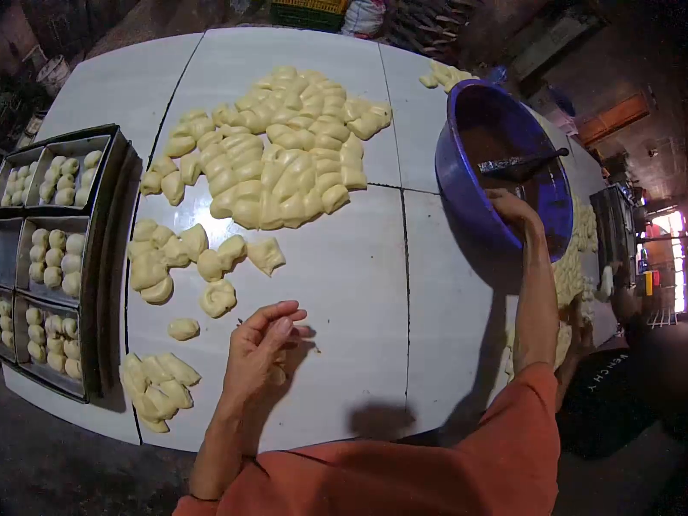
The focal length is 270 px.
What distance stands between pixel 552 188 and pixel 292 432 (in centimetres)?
80.6

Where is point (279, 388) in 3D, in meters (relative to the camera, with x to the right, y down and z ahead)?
(-0.099, 0.205, 0.371)

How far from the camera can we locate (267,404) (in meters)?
0.35

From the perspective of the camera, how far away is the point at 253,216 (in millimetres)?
402

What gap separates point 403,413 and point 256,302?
1.140 ft

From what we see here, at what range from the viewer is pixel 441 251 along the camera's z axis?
498 millimetres

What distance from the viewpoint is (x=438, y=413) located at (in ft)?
1.44

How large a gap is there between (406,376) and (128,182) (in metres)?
0.61

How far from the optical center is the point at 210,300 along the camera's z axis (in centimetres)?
36.3

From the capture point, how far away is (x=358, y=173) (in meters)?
0.47

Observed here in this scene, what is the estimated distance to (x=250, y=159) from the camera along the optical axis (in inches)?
16.30

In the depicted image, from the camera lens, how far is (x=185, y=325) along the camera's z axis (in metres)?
0.34

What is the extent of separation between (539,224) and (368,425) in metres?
0.45

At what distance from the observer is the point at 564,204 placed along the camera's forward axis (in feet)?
1.60

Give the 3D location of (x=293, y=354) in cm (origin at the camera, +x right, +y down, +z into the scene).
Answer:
(-7.7, 15.1, 39.0)

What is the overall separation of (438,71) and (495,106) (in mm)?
198

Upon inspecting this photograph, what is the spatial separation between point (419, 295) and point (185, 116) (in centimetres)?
57.0

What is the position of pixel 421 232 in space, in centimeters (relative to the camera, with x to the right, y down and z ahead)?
(15.1, -4.9, 49.9)
